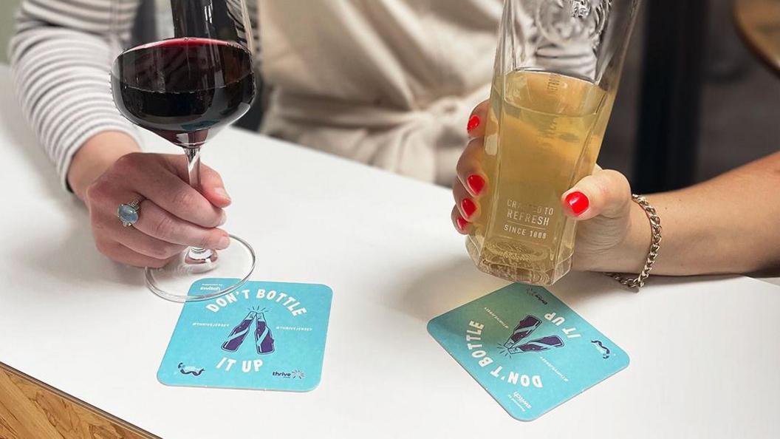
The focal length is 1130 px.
How much length does the blue coaster located at (527, 349) have? Answer in millimeters. Digits only.
126

Planning a pinch grasp on the blue coaster located at (527, 349): how wide is it? Answer in millimeters. Digits only.
82

what's the real distance the wine glass stem located at (196, 186) to the blue coaster located at (527, 349)
Answer in millimeters. Digits only.
244

Determine whether the red wine is narrower than 200 millimetres. True or false?
true

